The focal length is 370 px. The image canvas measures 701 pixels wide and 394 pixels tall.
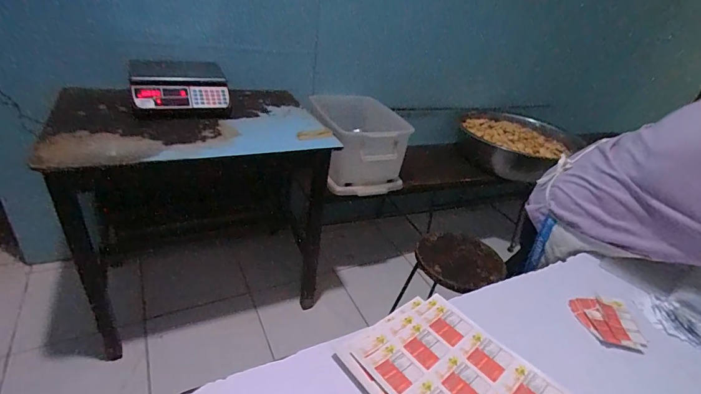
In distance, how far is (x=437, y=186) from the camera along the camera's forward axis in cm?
193.7

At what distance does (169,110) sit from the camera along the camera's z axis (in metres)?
1.19

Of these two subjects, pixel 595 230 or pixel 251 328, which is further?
pixel 251 328

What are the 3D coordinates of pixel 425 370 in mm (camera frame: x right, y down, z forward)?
(111, 259, 553)

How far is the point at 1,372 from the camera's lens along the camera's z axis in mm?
1206

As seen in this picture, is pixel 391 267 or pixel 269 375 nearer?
pixel 269 375

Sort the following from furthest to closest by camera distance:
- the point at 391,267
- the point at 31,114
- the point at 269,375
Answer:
1. the point at 391,267
2. the point at 31,114
3. the point at 269,375

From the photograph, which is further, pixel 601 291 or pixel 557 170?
pixel 557 170

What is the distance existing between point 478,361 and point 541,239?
51.7 centimetres

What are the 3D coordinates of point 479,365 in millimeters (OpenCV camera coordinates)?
(199, 259, 571)

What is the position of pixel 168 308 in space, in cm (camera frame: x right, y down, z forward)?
(-72.2, 44.0, 146.8)

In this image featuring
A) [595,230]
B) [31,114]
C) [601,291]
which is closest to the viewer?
[601,291]

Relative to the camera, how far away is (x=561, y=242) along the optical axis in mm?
903

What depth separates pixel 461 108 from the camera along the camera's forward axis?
2.12 meters

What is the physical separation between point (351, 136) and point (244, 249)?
2.121 feet

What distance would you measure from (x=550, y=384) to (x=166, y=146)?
1031 millimetres

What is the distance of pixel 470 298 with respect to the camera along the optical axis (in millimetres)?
707

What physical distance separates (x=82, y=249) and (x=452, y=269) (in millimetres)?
1237

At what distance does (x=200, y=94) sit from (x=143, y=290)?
31.10 inches

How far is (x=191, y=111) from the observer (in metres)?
1.21

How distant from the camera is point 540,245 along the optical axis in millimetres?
980

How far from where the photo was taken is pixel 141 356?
135.2 centimetres

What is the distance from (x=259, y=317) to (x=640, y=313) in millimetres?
1318
